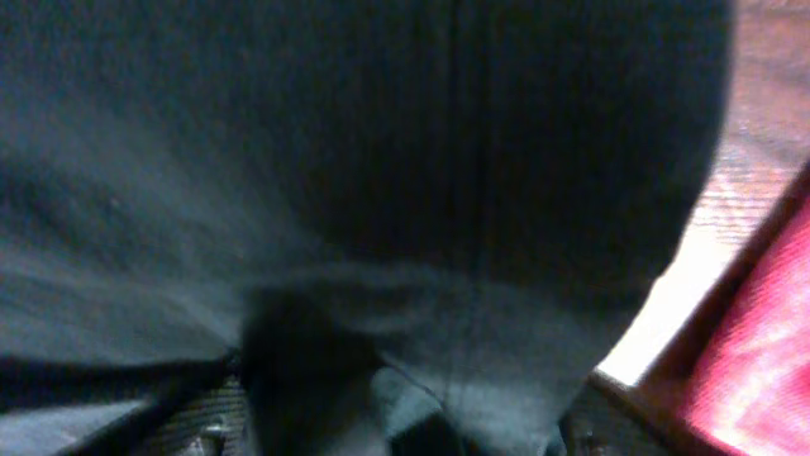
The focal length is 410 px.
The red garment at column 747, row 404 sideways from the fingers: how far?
7.1 centimetres right
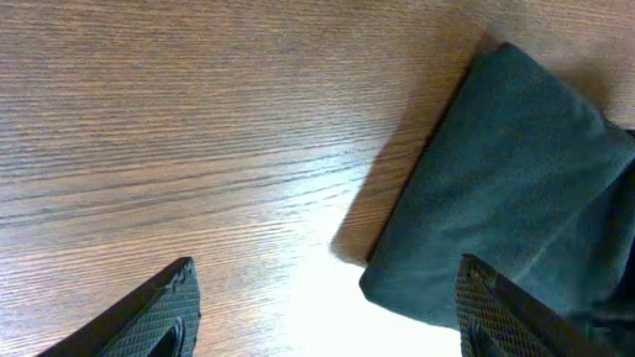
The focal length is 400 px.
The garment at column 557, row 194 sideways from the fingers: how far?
13.2 centimetres right
